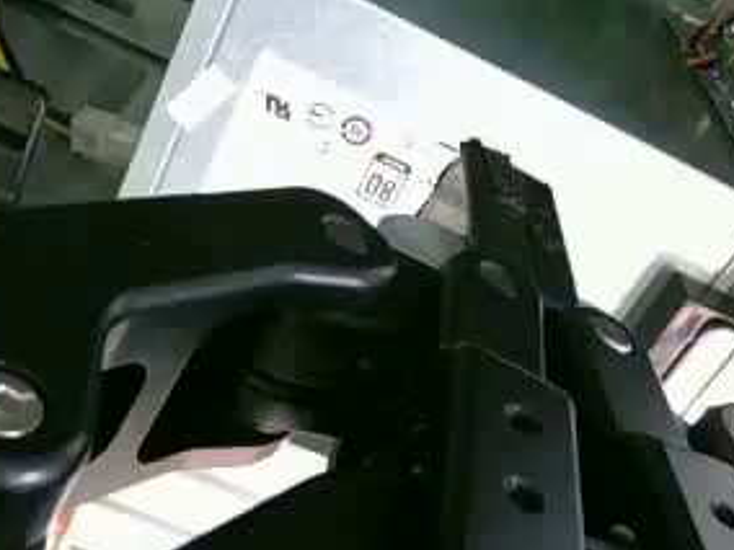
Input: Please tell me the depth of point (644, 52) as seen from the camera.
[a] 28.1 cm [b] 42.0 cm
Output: a
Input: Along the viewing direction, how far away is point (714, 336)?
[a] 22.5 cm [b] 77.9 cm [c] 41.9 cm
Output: a
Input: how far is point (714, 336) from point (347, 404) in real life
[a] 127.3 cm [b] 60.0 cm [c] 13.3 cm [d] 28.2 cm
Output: c
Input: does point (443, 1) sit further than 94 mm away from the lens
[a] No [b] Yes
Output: b
